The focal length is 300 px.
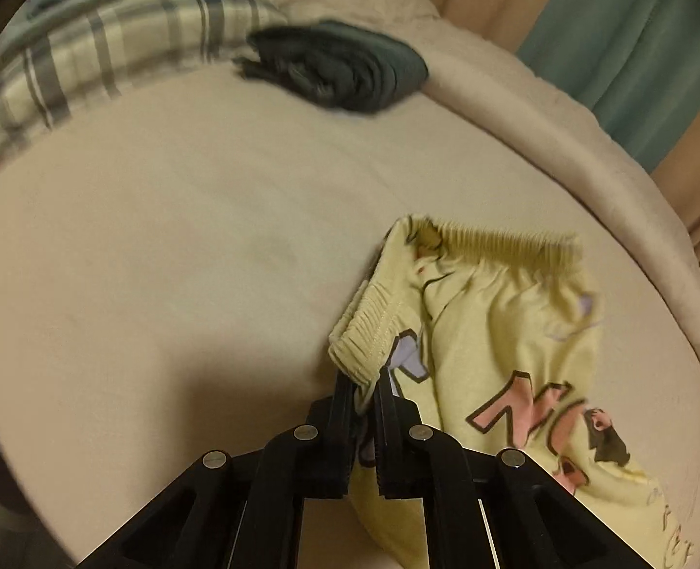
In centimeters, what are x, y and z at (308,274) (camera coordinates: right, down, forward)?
(-2.6, -0.6, 18.6)

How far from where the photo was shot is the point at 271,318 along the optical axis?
0.163m

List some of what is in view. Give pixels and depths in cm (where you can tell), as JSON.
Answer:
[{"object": "elastic waistband", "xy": [487, 248], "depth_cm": 17.7}, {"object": "plaid pillow", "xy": [98, 46]}, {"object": "folded dark garment", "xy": [336, 70], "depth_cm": 28.5}]

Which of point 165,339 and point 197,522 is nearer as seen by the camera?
point 197,522

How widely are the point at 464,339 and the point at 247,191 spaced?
0.182m

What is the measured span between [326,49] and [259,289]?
0.305 meters

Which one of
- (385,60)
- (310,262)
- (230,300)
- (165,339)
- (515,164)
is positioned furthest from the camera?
(515,164)

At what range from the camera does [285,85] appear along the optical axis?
0.334 metres

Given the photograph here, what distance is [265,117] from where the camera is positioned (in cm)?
27.5

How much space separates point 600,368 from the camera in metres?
0.224

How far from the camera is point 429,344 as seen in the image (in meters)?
0.153

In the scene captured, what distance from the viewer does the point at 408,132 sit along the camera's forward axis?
0.342m

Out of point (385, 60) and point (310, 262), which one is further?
point (385, 60)

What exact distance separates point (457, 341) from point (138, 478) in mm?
183

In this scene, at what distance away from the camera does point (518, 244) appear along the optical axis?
16.8 centimetres

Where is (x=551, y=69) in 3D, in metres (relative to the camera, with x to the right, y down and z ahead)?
(0.766, -0.853, 0.736)

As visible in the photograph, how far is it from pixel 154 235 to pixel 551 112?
2.714ft

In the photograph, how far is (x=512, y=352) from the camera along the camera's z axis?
5.95 inches
